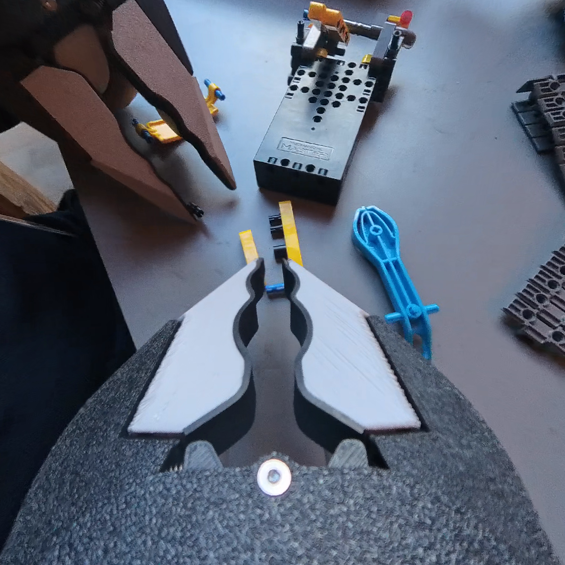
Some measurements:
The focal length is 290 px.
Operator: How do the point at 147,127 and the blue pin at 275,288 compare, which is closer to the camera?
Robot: The blue pin at 275,288.
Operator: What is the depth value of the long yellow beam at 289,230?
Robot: 182 millimetres.
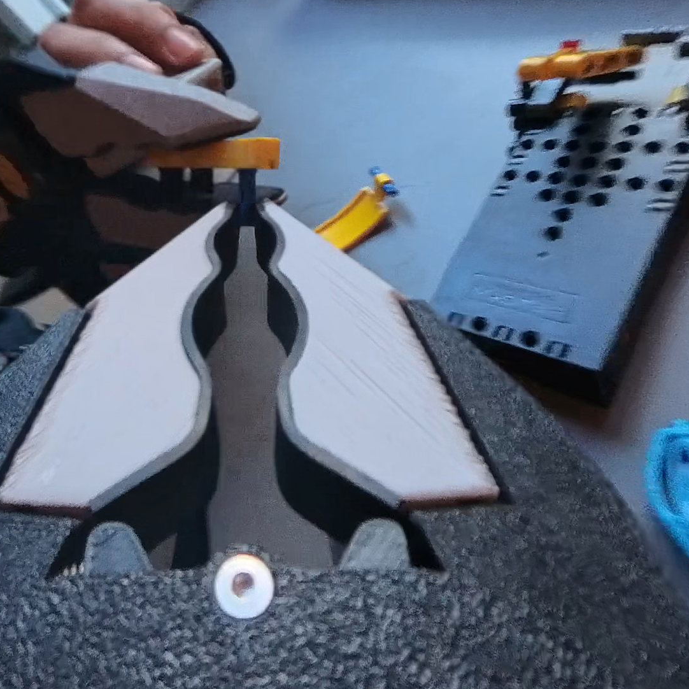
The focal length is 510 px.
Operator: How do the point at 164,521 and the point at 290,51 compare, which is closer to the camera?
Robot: The point at 164,521.
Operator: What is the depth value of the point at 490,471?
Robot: 76 millimetres.
